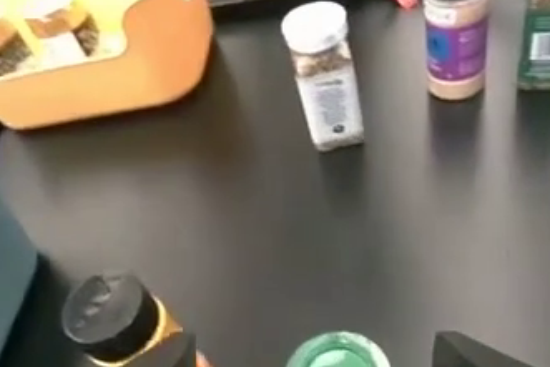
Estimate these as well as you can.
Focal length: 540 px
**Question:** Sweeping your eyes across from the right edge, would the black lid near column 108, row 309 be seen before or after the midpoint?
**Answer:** after

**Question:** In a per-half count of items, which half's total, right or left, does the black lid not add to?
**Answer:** right

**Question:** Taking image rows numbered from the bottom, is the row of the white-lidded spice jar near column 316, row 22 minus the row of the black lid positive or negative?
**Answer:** positive

